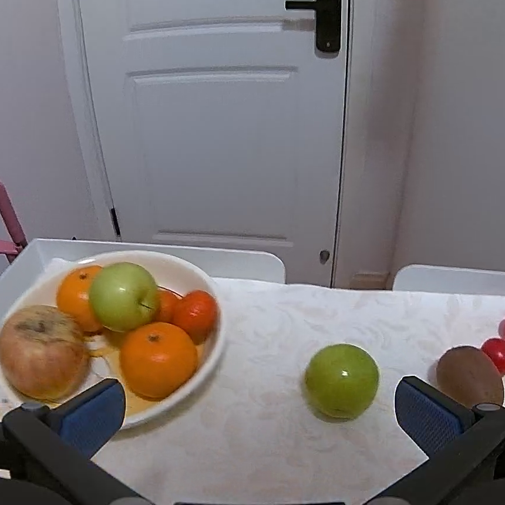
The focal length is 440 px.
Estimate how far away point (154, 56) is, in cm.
110.8
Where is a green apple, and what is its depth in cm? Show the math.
Pixel: (342, 376)
Endpoints: (329, 415), (353, 345)
Size in pixels = sqrt((353 - 329)**2 + (415 - 345)**2) = 74 px
Real size ~ 5.2 cm
Distance = focal length * real size / size in pixels = 440 * 5.2 / 74 = 30.9 cm
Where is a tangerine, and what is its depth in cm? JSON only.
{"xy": [156, 354], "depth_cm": 29.9}
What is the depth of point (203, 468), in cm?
27.8
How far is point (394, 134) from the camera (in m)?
1.163
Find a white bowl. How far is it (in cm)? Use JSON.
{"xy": [172, 272], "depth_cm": 40.5}
